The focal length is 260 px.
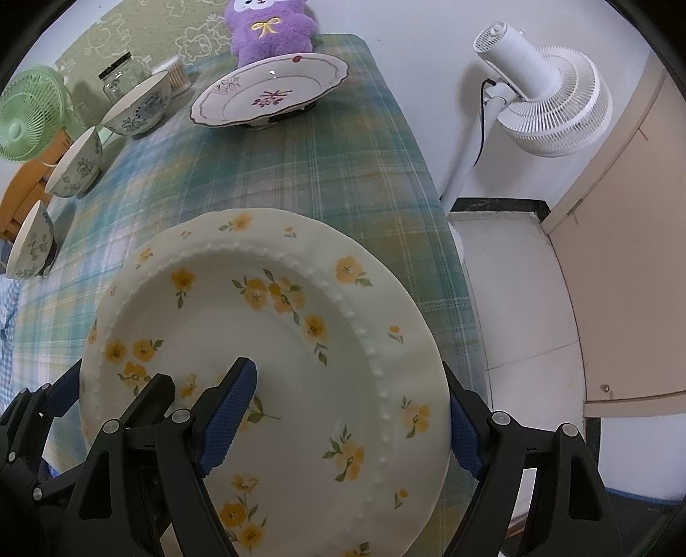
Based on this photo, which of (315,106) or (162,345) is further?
(315,106)

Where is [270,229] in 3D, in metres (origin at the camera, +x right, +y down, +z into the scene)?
(-0.033, -0.030, 0.119)

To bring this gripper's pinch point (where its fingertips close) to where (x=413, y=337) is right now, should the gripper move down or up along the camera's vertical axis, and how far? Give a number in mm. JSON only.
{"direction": "up", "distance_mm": 20}

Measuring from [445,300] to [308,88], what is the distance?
264 mm

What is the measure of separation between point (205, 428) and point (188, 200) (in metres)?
0.200

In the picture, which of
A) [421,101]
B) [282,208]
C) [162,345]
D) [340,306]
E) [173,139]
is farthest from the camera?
[421,101]

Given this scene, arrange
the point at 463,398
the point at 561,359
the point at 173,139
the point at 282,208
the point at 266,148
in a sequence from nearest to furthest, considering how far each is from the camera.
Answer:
the point at 463,398 → the point at 282,208 → the point at 266,148 → the point at 173,139 → the point at 561,359

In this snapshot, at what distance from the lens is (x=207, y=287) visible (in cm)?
12.8

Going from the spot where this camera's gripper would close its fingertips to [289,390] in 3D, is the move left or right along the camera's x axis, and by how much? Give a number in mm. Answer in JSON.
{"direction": "left", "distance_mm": 25}

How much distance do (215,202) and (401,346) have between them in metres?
0.182

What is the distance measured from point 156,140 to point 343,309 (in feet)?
1.171

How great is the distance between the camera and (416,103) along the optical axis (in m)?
0.507

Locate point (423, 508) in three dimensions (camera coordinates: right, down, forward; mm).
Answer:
(30, 80, 70)

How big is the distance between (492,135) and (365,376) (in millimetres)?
837

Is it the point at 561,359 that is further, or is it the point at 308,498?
the point at 561,359

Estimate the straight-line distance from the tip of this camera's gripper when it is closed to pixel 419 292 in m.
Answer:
0.061

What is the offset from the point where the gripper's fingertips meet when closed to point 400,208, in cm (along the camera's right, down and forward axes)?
(3.9, -9.4, 4.1)

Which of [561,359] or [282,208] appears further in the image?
[561,359]

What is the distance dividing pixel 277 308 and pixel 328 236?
0.042m

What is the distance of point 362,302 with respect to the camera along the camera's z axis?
0.103 m

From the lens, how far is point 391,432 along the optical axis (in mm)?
84

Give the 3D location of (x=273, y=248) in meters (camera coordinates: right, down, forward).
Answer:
(-0.031, -0.020, 0.115)

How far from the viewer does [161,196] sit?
0.202 metres

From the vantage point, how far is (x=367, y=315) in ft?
0.330

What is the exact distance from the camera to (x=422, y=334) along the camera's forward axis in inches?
3.76

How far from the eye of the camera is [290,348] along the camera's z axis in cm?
12.2

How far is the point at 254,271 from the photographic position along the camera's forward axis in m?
0.121
